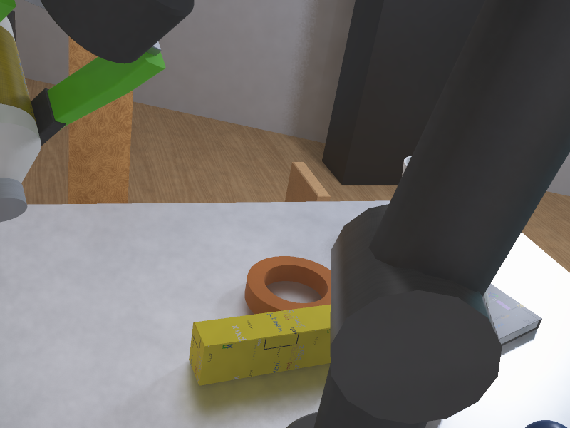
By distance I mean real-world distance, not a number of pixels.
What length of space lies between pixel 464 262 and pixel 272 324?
30.0 cm

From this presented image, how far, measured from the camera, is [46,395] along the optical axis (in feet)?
1.86

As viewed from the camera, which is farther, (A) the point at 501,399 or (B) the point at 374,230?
(A) the point at 501,399

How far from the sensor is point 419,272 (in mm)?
373

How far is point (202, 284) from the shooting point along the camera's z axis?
0.75 metres

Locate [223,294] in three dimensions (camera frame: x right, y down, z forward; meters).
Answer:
(-0.072, 0.094, 0.741)

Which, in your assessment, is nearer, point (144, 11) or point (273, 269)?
point (144, 11)

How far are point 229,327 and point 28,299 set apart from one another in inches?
9.06

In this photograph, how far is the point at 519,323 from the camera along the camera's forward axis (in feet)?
2.50

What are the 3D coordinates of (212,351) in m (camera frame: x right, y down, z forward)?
(-0.067, 0.128, 0.591)

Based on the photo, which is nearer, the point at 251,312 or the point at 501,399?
the point at 501,399

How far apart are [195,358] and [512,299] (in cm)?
42.3

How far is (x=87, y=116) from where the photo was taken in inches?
80.20

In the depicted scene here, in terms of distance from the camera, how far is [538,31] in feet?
1.01

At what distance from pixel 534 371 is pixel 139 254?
483mm

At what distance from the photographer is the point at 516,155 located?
0.33 metres

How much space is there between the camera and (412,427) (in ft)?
1.43
